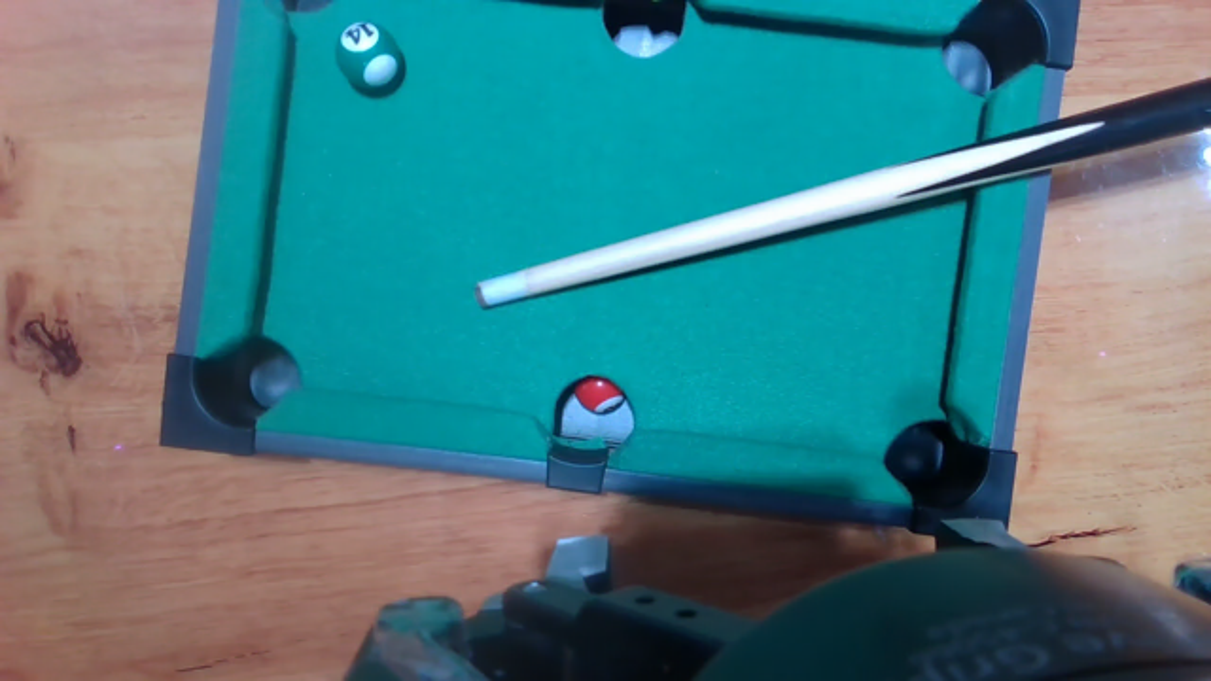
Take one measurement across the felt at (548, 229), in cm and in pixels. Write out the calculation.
Real size: about 32.4 cm
Edges: (221, 191), (1012, 283)
Size in pixels = sqrt((1012 - 221)^2 + (283 - 191)^2) = 796 px
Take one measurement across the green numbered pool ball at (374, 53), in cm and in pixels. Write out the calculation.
Real size: about 2.4 cm
Edges: (349, 80), (390, 38)
Size in pixels = sqrt((390 - 349)^2 + (80 - 38)^2) = 59 px
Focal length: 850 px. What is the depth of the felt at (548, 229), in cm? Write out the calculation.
Distance from the camera = focal length * real size / size in pixels = 850 * 32.4 / 796 = 34.6 cm
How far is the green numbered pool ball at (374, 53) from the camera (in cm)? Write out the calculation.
Distance from the camera = focal length * real size / size in pixels = 850 * 2.4 / 59 = 34.6 cm
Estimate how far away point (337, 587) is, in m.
0.429
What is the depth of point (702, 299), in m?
0.370
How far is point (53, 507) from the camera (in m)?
0.428
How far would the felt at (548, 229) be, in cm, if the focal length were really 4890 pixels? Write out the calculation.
Distance from the camera = focal length * real size / size in pixels = 4890 * 32.4 / 796 = 199.0 cm
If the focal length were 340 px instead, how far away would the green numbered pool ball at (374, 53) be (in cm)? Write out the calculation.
Distance from the camera = focal length * real size / size in pixels = 340 * 2.4 / 59 = 13.8 cm
